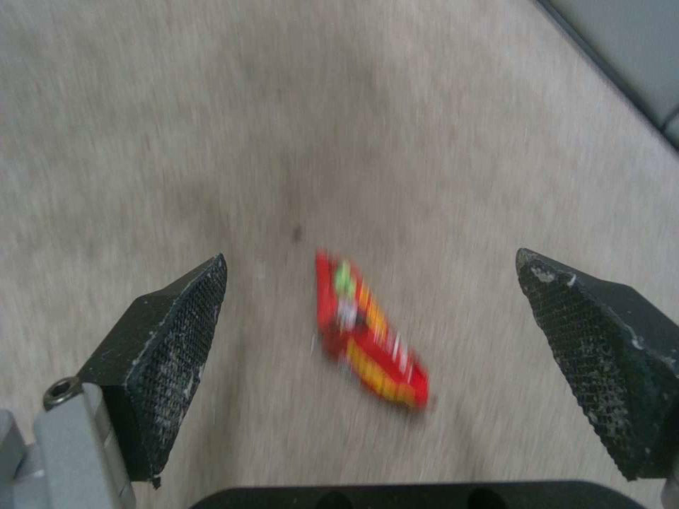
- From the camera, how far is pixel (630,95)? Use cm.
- The camera is 55.0cm from pixel (630,95).
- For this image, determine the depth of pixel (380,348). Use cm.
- I'd estimate 18.8cm.
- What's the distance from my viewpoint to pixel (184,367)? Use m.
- Estimated at 0.093m.
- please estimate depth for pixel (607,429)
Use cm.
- Estimated at 8.6cm.
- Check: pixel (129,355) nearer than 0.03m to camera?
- No
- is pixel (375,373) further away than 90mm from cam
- Yes
